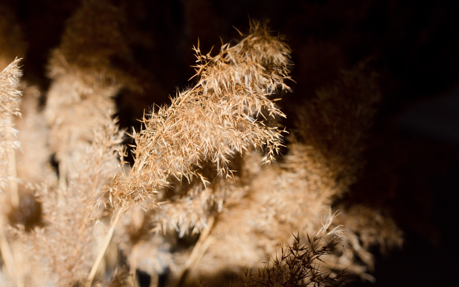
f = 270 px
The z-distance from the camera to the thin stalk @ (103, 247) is 310 millimetres.
